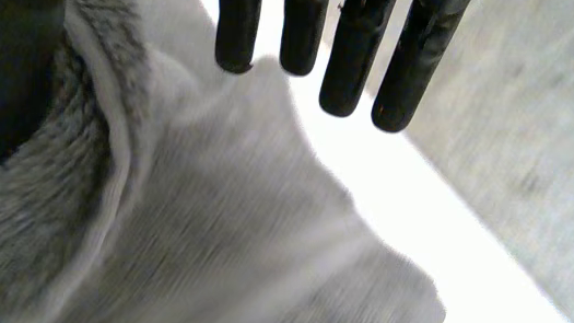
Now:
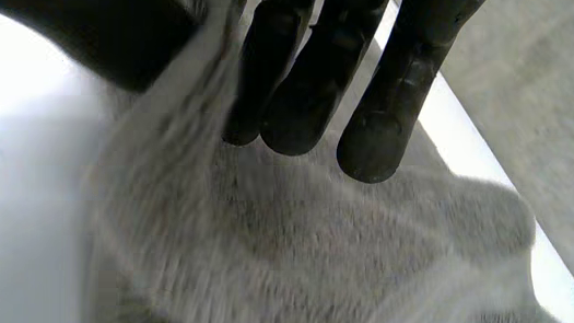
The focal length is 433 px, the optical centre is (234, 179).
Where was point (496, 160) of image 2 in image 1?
[428, 164]
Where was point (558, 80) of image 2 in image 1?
[467, 79]
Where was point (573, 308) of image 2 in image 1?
[524, 300]
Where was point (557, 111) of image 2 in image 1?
[472, 108]
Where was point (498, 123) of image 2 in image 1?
[422, 127]
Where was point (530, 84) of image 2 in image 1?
[444, 86]
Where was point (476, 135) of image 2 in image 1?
[404, 142]
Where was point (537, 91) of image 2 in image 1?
[451, 92]
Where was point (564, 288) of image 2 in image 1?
[513, 282]
